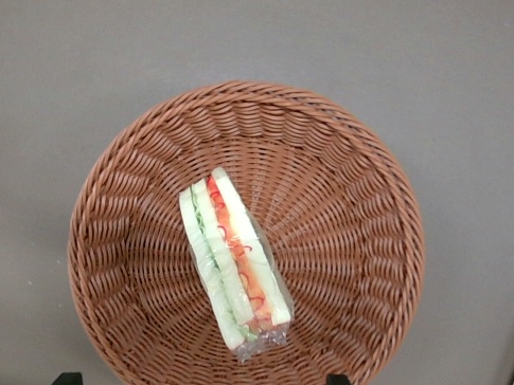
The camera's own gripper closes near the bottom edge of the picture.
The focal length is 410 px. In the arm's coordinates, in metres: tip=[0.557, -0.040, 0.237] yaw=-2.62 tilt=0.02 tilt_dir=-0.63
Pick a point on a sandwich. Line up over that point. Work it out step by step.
Sandwich: pixel (233, 267)
Where the gripper would land: (221, 301)
Gap right in the image ≈ 0.009 m
Gap up in the image ≈ 0.021 m
Image right, in the arm's axes = (cos(yaw), sin(yaw)) = (cos(-2.62), sin(-2.62)) = (-0.867, -0.498)
Image up, in the arm's axes = (-sin(yaw), cos(yaw)) = (0.498, -0.867)
Move = gap right × image right + gap up × image up = 0.009 × (-0.867, -0.498) + 0.021 × (0.498, -0.867) = (0.003, -0.023) m
Target = tip + move = (0.557, -0.040) + (0.003, -0.023) = (0.560, -0.063) m
Distance to move = √(0.003² + (-0.023)²) = 0.023 m
Lined up before the move (within 0.02 m)? 0.023 ≥ 0.02, so no
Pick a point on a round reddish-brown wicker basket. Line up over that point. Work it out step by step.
Round reddish-brown wicker basket: pixel (141, 180)
Where the gripper would land: (221, 301)
Gap right in the image ≈ -0.070 m
Gap up in the image ≈ 0.084 m
Image right, in the arm's axes = (cos(yaw), sin(yaw)) = (cos(-2.62), sin(-2.62)) = (-0.867, -0.498)
Image up, in the arm's axes = (-sin(yaw), cos(yaw)) = (0.498, -0.867)
Move = gap right × image right + gap up × image up = -0.070 × (-0.867, -0.498) + 0.084 × (0.498, -0.867) = (0.103, -0.038) m
Target = tip + move = (0.557, -0.040) + (0.103, -0.038) = (0.660, -0.078) m
Distance to move = √(0.103² + (-0.038)²) = 0.110 m
Lined up before the move (within 0.02 m)? 0.110 ≥ 0.02, so no
